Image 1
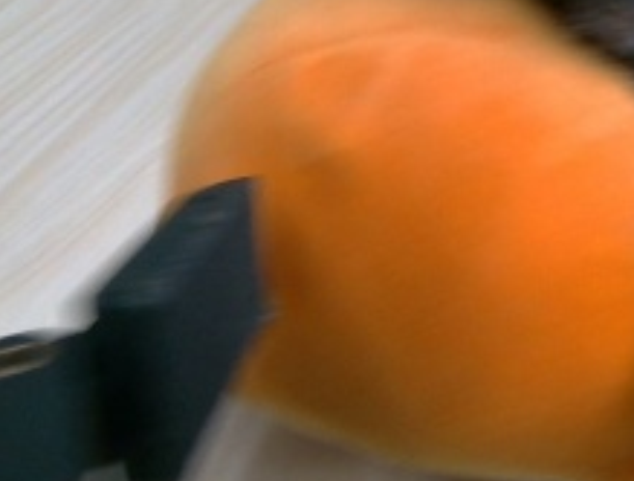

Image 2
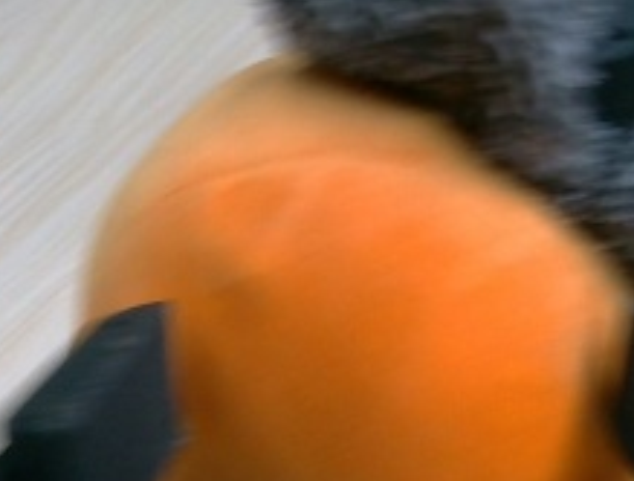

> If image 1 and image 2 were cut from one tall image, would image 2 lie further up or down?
Up.
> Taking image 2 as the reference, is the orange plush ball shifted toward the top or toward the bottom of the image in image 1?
Toward the top.
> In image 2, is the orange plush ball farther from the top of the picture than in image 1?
Yes.
